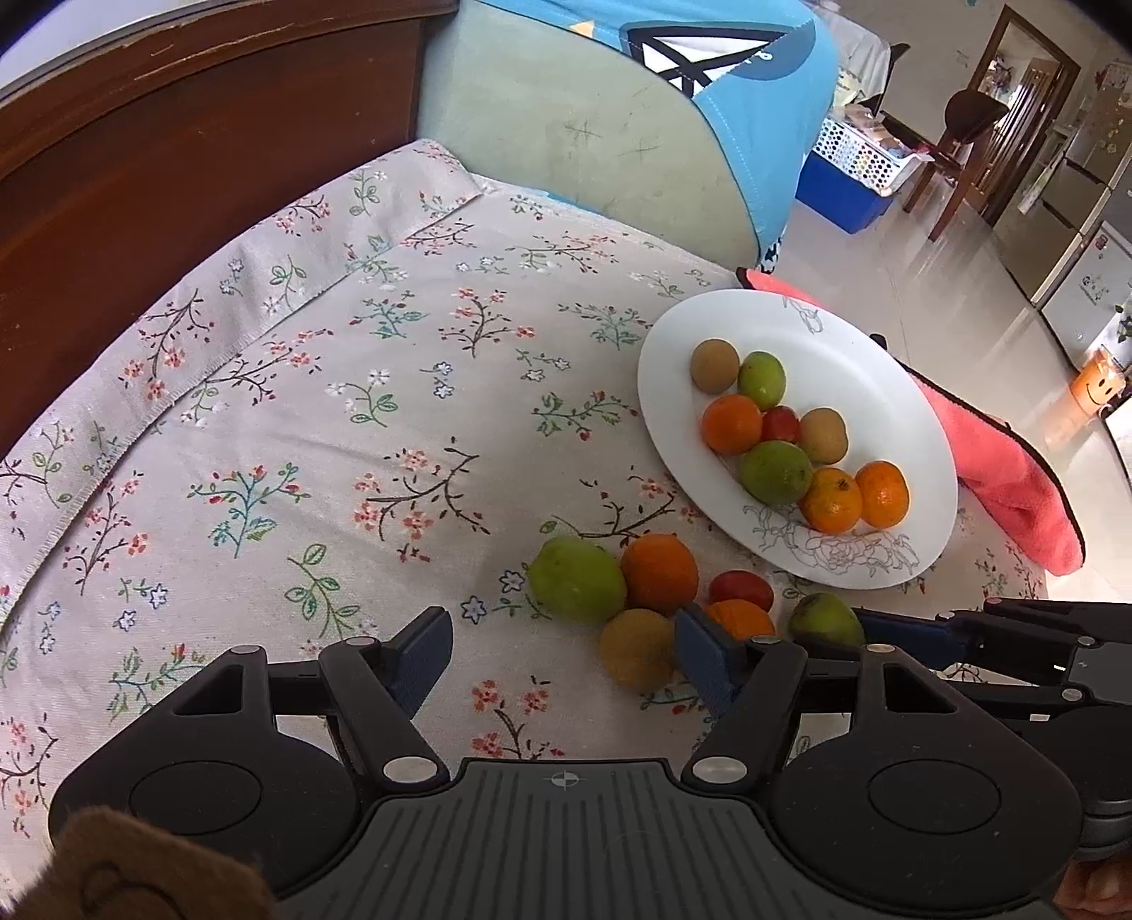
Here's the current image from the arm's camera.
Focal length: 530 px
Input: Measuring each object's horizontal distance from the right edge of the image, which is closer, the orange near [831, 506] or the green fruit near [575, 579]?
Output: The orange
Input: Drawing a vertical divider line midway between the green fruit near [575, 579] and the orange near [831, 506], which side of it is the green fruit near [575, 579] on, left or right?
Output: Left
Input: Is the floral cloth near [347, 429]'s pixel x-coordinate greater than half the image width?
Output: No
